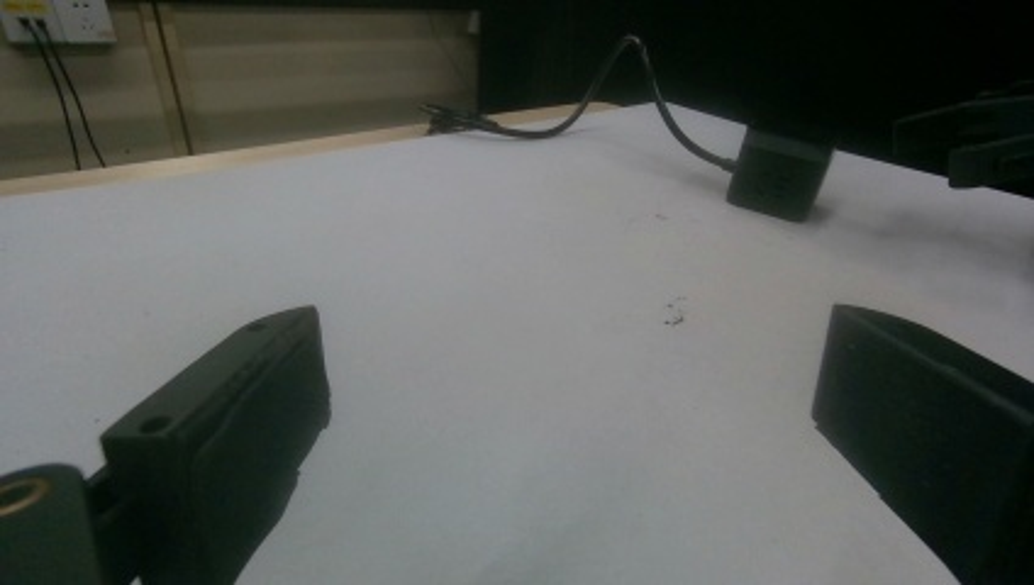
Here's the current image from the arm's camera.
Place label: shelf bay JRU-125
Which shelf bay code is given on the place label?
JRU-125
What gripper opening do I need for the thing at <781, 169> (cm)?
5.7
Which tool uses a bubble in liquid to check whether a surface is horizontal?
A spirit level
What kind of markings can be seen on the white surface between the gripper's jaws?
Small dark specks
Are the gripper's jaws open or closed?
Open
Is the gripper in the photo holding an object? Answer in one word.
No
